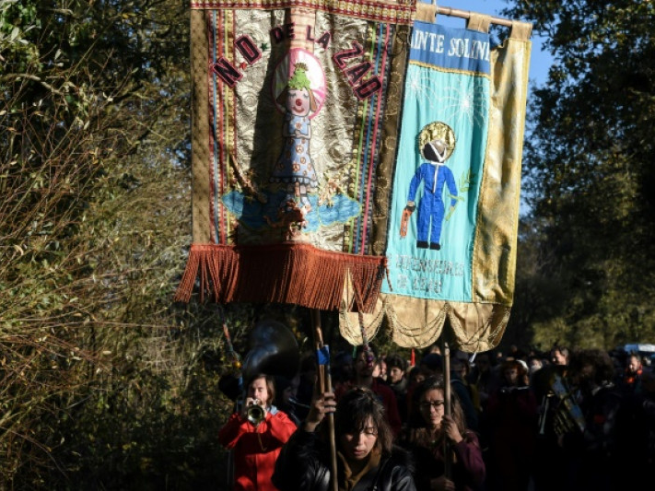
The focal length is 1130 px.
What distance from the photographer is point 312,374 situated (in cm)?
1233

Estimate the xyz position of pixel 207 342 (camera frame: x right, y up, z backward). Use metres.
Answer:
(-1.54, -1.25, -14.59)

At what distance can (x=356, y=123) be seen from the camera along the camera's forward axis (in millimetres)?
7869

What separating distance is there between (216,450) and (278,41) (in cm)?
551

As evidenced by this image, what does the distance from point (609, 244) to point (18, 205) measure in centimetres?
2185

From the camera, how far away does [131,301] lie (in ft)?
37.4

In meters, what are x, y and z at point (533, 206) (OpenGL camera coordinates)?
(4.99, 0.94, -27.26)

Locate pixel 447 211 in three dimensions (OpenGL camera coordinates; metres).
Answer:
(0.94, 0.27, -8.85)

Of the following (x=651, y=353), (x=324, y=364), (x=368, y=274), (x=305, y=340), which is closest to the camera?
(x=324, y=364)

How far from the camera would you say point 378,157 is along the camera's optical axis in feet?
26.3

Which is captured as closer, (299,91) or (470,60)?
(299,91)

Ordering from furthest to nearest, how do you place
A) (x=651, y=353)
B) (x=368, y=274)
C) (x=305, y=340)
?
(x=651, y=353) > (x=305, y=340) > (x=368, y=274)

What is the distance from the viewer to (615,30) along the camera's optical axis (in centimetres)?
1819

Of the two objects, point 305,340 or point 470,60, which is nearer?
point 470,60

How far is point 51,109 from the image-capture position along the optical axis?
9.97m

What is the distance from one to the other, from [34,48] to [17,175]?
102 cm

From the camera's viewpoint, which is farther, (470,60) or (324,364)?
(470,60)

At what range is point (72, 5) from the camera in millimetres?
10339

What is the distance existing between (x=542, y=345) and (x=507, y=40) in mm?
38478

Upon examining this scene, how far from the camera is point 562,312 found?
152ft

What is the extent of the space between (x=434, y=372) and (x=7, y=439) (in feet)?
14.0

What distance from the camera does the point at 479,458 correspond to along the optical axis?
7143 millimetres

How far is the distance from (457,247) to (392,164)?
1.23 metres
